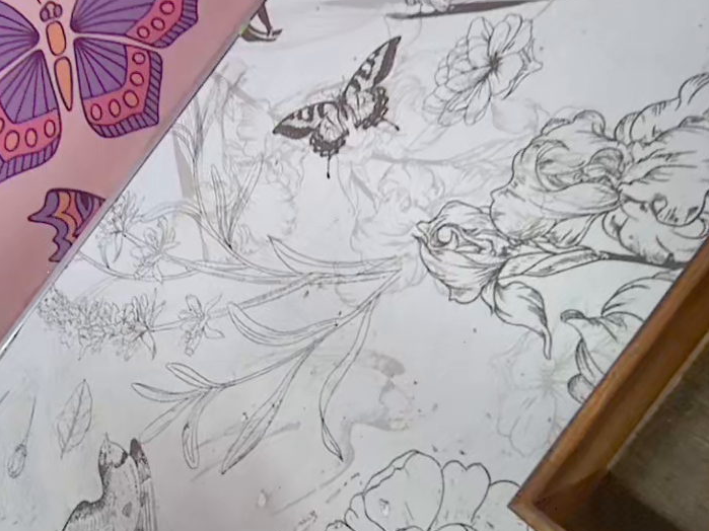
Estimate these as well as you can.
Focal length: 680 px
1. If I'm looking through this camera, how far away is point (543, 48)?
37.2cm.
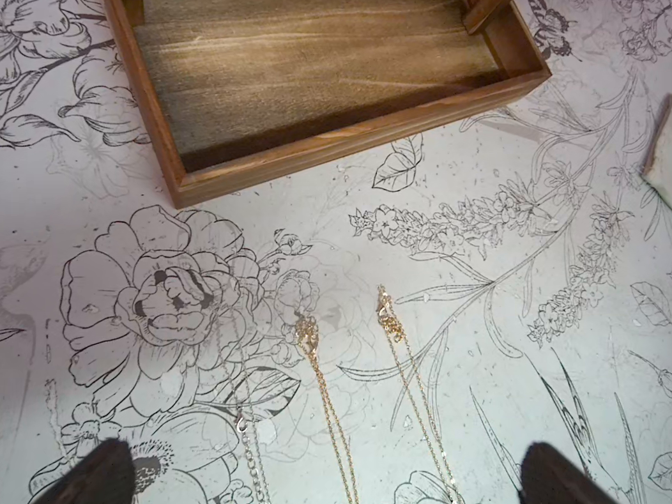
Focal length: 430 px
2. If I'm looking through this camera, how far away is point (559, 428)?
31.1cm.
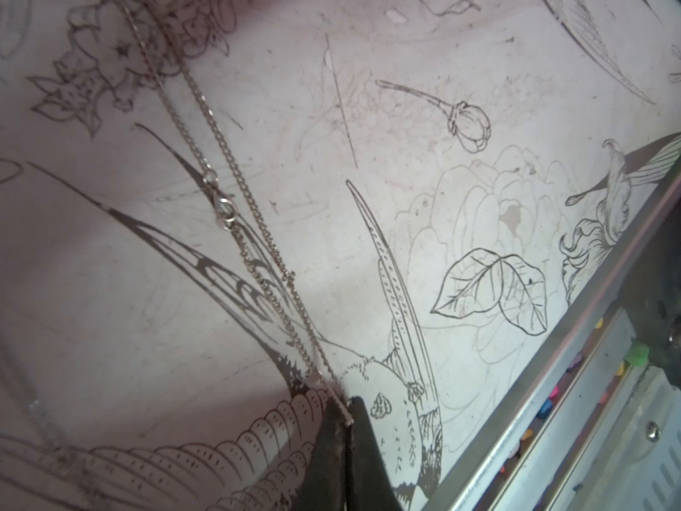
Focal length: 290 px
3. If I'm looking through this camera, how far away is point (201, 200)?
8.6cm.
